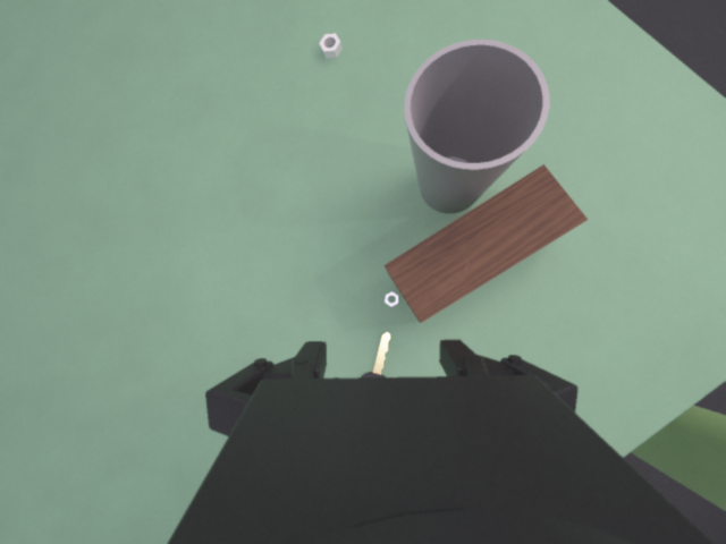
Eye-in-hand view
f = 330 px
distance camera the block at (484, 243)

Approx. 20.7 cm.

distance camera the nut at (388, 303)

Approx. 25.2 cm.

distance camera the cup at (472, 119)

Approx. 21.6 cm.

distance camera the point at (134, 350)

Approx. 28.2 cm.

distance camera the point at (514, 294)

Approx. 24.5 cm.

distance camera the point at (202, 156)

Approx. 29.8 cm.

